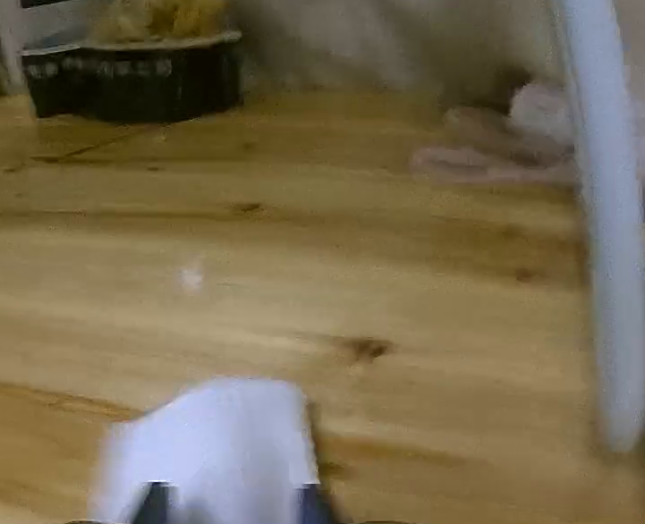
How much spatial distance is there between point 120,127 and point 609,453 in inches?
17.45

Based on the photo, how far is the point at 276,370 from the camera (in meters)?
0.243

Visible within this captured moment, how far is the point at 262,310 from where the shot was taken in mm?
278

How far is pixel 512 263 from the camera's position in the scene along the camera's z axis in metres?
0.313

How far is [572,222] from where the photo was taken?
13.79 inches

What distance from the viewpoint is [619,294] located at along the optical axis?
0.153 metres

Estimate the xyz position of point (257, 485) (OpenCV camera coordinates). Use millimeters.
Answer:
(-16, 56, 160)

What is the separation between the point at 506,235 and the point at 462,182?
0.225ft

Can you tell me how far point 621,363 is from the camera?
16.1cm

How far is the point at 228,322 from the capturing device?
0.890ft

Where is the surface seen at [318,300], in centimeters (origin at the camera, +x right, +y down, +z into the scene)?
(-0.1, 1.6, 28.5)

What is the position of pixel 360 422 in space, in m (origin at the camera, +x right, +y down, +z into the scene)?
(0.013, 0.053, 0.218)

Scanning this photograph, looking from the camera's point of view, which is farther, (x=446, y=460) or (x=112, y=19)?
(x=112, y=19)

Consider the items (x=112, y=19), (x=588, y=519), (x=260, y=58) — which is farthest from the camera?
(x=260, y=58)

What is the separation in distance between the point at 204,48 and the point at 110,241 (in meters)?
0.227

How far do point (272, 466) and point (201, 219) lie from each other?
8.37 inches

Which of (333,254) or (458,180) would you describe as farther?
(458,180)

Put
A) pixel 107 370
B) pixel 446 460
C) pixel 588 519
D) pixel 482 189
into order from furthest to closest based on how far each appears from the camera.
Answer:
pixel 482 189 → pixel 107 370 → pixel 446 460 → pixel 588 519

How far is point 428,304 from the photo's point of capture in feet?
0.927

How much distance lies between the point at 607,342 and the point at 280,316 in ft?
0.479

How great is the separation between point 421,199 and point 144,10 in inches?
11.12

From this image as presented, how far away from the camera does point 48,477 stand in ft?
0.633

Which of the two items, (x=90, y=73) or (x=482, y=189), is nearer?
(x=482, y=189)
